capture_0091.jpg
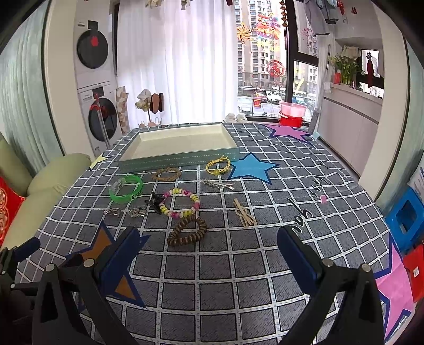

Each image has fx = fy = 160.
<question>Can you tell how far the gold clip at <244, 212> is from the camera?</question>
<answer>~250 millimeters</answer>
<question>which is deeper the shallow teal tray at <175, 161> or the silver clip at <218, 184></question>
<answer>the shallow teal tray</answer>
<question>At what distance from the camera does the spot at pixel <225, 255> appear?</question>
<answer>~192 millimeters</answer>
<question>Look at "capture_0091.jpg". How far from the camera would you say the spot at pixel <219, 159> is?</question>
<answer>~357 millimeters</answer>
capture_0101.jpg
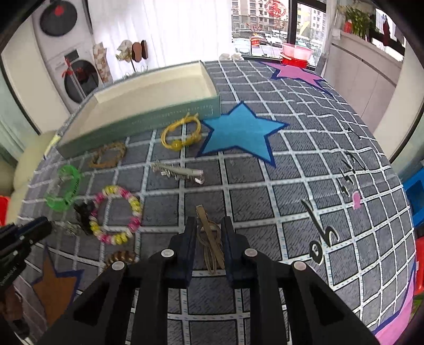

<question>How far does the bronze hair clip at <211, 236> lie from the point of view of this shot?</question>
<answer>~128 millimeters</answer>
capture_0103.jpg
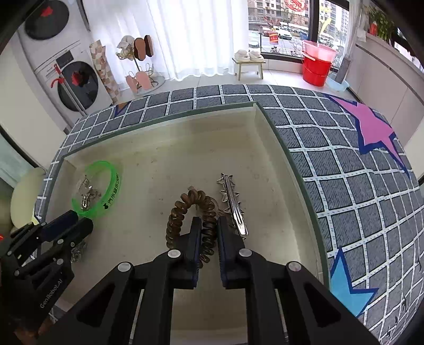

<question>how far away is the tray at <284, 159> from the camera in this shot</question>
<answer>~127 millimeters</answer>
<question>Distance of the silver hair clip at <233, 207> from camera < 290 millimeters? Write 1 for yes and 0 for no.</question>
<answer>1</answer>
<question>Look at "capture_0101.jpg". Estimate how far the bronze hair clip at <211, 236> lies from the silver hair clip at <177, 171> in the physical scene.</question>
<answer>~77 millimeters</answer>
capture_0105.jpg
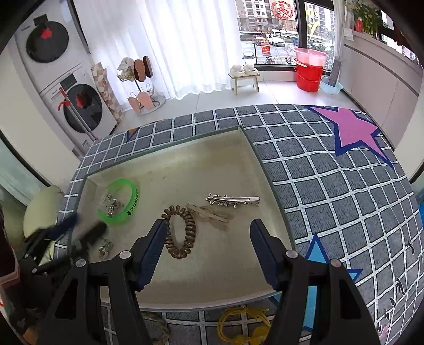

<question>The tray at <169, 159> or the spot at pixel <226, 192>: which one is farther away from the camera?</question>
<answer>the tray at <169, 159></answer>
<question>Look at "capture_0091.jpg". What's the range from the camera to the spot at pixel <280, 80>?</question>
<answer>~1732 millimeters</answer>
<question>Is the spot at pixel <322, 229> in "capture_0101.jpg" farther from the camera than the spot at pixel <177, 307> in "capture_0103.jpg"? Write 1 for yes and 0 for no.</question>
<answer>1</answer>
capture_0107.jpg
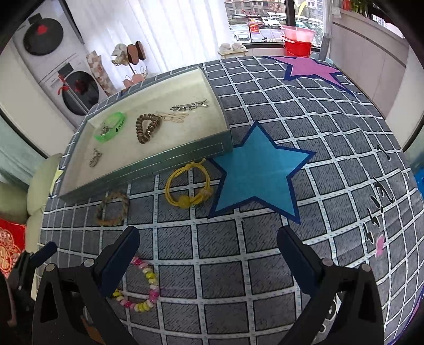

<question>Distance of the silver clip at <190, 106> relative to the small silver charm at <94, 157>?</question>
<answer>~192 millimeters</answer>
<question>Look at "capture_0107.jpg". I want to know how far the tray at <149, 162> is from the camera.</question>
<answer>~169 millimeters</answer>
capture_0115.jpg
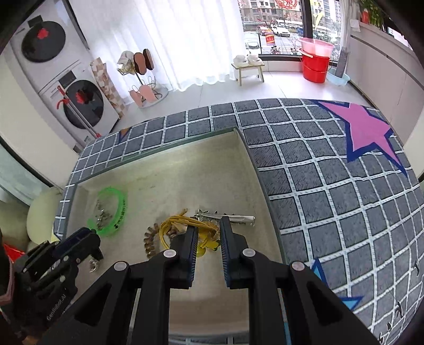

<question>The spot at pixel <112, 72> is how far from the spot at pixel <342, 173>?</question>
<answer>~2008 millimeters</answer>
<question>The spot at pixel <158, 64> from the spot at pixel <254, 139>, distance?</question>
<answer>~1657 millimeters</answer>
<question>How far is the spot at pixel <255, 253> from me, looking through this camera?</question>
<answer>~77 millimeters</answer>
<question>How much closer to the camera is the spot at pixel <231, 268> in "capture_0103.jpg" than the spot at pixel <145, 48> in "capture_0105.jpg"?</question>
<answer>1075 millimeters</answer>
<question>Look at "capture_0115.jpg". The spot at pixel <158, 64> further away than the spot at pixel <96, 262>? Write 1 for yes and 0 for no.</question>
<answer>1</answer>
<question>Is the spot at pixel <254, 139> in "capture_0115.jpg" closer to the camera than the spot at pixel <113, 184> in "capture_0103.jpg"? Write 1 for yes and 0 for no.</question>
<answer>0</answer>
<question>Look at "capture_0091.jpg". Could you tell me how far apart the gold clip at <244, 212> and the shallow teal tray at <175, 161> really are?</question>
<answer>~195 millimeters</answer>
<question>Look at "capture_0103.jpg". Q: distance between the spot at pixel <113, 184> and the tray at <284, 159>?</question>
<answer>~171 millimeters</answer>
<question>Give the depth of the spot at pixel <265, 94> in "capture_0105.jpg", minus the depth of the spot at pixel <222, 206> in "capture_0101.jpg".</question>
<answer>1211 millimeters</answer>
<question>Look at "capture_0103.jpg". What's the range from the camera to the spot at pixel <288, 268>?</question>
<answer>~62 millimeters</answer>
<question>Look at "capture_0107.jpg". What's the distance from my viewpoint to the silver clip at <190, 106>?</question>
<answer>~241 millimeters</answer>
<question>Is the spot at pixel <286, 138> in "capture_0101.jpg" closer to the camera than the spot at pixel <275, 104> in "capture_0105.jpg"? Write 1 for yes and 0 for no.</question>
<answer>1</answer>
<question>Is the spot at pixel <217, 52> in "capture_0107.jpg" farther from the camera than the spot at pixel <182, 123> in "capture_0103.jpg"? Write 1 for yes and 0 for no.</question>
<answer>1</answer>
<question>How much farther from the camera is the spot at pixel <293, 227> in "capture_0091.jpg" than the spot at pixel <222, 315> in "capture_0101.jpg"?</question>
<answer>123 millimeters</answer>
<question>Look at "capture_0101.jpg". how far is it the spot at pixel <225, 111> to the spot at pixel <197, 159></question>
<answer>~99 millimeters</answer>
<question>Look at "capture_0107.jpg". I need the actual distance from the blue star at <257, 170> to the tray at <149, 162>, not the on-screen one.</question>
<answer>~117 millimeters</answer>
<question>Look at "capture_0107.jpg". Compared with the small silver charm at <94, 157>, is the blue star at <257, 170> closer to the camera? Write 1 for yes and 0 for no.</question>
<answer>1</answer>
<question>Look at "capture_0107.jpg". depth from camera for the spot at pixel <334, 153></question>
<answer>~152 millimeters</answer>
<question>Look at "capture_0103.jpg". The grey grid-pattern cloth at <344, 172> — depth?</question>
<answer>~139 millimeters</answer>
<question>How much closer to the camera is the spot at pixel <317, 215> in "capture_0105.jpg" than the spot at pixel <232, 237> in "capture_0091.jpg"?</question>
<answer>55 millimeters</answer>
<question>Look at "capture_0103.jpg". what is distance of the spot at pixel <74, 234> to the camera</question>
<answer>~110 millimeters</answer>
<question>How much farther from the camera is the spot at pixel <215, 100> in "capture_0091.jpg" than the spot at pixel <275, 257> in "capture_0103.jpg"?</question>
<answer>1712 millimeters</answer>
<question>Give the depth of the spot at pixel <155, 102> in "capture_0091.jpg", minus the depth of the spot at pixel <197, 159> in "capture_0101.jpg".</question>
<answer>1503 millimeters</answer>
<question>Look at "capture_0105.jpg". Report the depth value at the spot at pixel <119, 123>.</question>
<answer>~1613 millimeters</answer>
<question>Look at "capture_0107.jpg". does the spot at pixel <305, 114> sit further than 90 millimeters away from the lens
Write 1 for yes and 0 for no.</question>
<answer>1</answer>
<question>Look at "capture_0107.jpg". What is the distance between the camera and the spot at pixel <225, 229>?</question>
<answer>~146 millimeters</answer>
